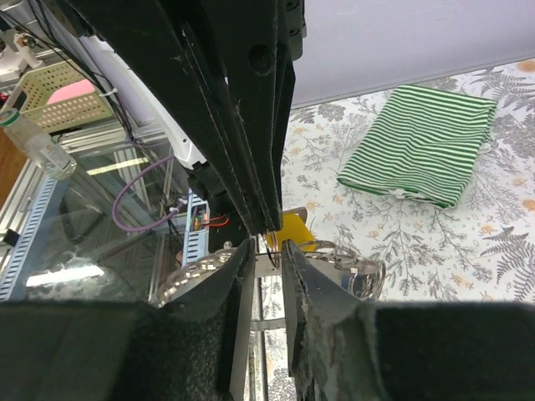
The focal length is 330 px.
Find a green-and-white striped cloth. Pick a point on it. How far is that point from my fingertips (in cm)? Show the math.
Where the fingertips would meet: pixel (268, 245), depth ≈ 14.9 cm
Green-and-white striped cloth: pixel (416, 154), depth ≈ 57.0 cm
Forward = object depth - fingertip depth = 57.0 - 14.9 = 42.1 cm
Right of the fingertips ≈ 25.7 cm
Down from the fingertips ≈ -10.6 cm
Distance = √(forward² + right² + down²) = √(42.1² + 25.7² + (-10.6)²) = 50.5 cm
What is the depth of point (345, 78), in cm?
75.3
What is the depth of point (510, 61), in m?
0.71
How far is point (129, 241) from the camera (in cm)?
60.8
